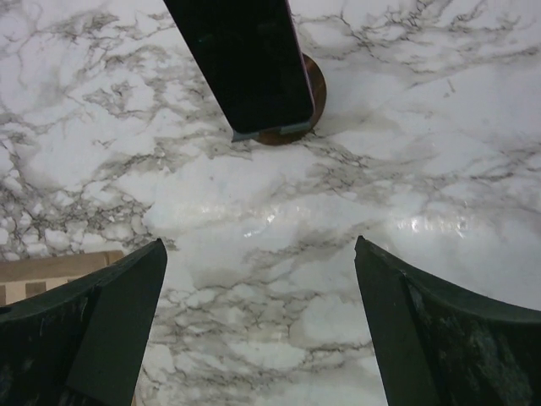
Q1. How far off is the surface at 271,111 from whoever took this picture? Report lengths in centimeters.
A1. 25.8

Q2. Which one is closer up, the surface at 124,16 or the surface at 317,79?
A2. surface at 317,79

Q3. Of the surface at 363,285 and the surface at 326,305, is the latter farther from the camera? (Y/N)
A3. Y

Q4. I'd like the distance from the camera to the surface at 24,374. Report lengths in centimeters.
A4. 6.6

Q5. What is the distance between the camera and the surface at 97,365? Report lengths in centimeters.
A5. 9.2

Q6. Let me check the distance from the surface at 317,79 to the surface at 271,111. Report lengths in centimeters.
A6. 7.7

